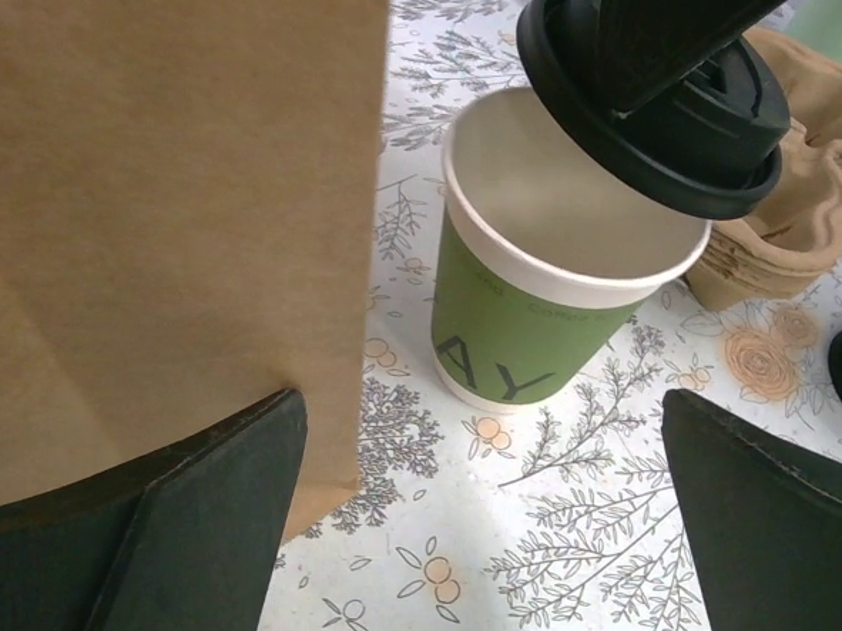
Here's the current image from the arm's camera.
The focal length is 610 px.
**How far in front of the tool tip does the top lid at (657, 89) sit along the tool axis, ignoring sideways offset?
A) 17 mm
B) 85 mm
C) 29 mm
D) 49 mm**
D

**tool tip to the brown bag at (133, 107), distance please
A) 55 mm
B) 96 mm**
B

**need to line the fingers up with the top lid at (657, 89), which way, left or right?
A) left
B) right**
B

